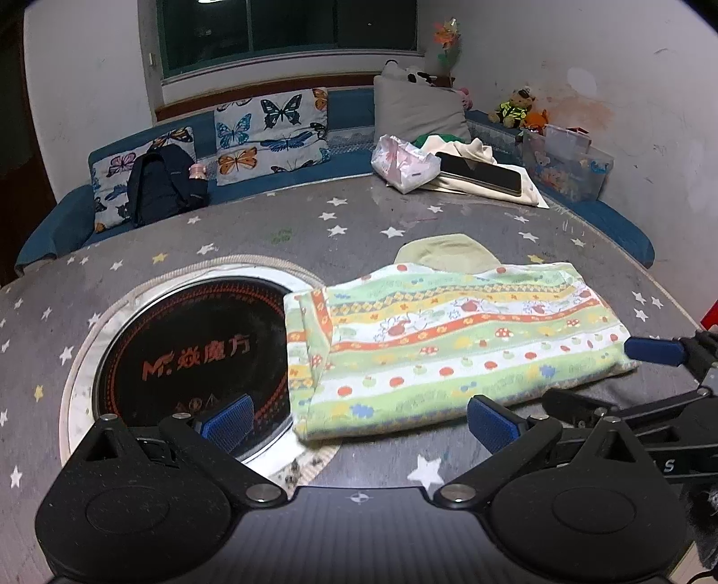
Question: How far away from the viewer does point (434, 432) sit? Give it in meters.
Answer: 0.216 meters

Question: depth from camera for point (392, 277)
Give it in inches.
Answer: 12.2 inches

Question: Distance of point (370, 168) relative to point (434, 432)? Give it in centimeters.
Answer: 158.0 centimeters

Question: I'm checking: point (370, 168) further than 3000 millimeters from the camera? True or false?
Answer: false

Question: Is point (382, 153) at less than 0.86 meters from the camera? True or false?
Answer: true

